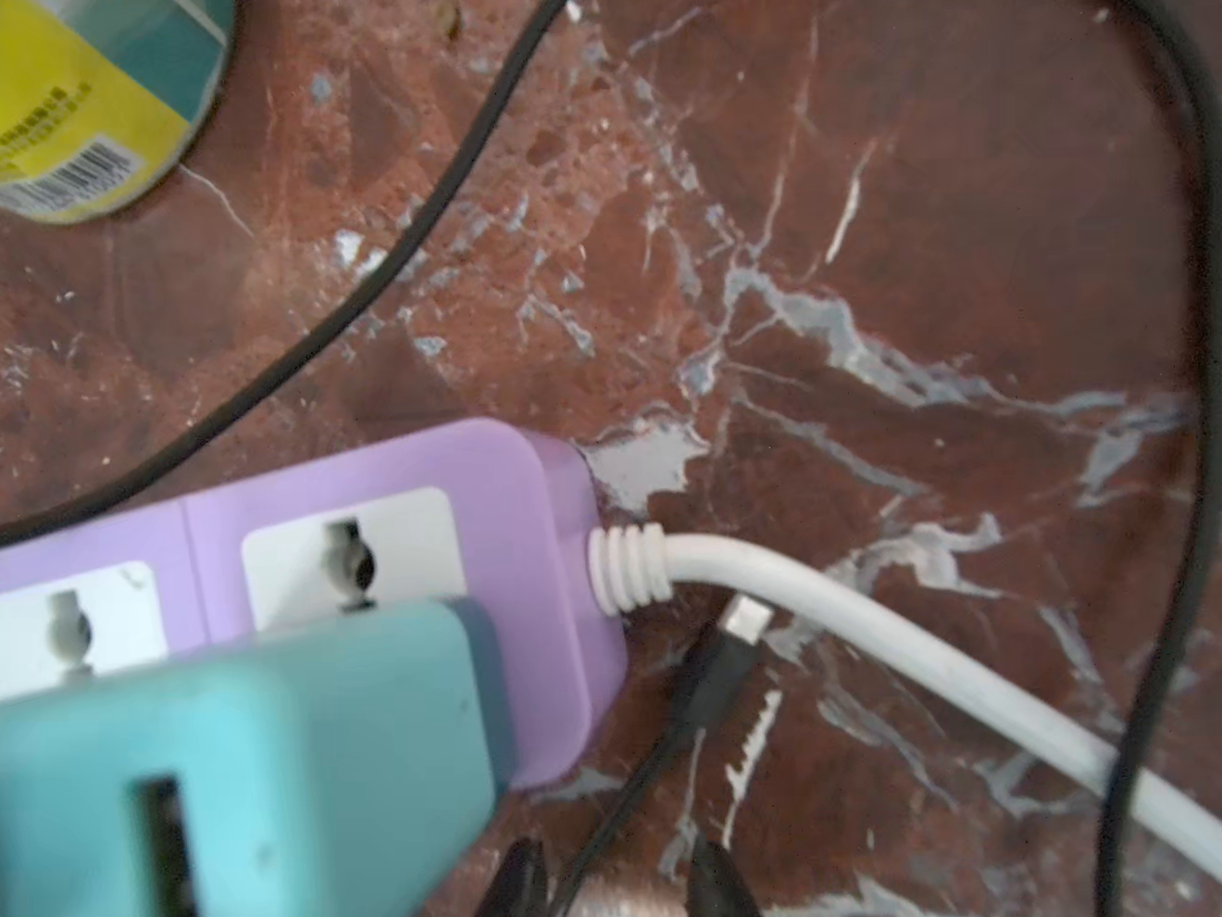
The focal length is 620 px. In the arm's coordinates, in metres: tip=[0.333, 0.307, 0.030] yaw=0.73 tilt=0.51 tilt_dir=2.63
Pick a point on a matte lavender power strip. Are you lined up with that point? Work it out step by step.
Matte lavender power strip: at (492, 527)
Going straight down, the gripper lands at: (634, 809)
Gap right in the picture ≈ -0.016 m
Gap up in the picture ≈ 0.048 m
Picture right, in the arm's axes = (cos(yaw), sin(yaw)) = (cos(0.73), sin(0.73)) = (0.745, 0.667)
Picture up, in the arm's axes = (-sin(yaw), cos(yaw)) = (-0.667, 0.745)
Move = gap right × picture right + gap up × picture up = -0.016 × (0.745, 0.667) + 0.048 × (-0.667, 0.745) = (-0.044, 0.025) m
Target = tip + move = (0.333, 0.307) + (-0.044, 0.025) = (0.289, 0.332) m
Distance to move = √((-0.044)² + 0.025²) = 0.051 m
Lined up (within 0.02 m)? 0.051 ≥ 0.02, so no
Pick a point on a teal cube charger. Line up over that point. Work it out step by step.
Teal cube charger: at (282, 770)
Going straight down, the gripper lands at: (634, 809)
Gap right in the picture ≈ -0.015 m
Gap up in the picture ≈ 0.032 m
Picture right, in the arm's axes = (cos(yaw), sin(yaw)) = (cos(0.73), sin(0.73)) = (0.745, 0.667)
Picture up, in the arm's axes = (-sin(yaw), cos(yaw)) = (-0.667, 0.745)
Move = gap right × picture right + gap up × picture up = -0.015 × (0.745, 0.667) + 0.032 × (-0.667, 0.745) = (-0.033, 0.014) m
Target = tip + move = (0.333, 0.307) + (-0.033, 0.014) = (0.300, 0.321) m
Distance to move = √((-0.033)² + 0.014²) = 0.036 m
Lined up already (within 0.02 m)? 0.036 ≥ 0.02, so no
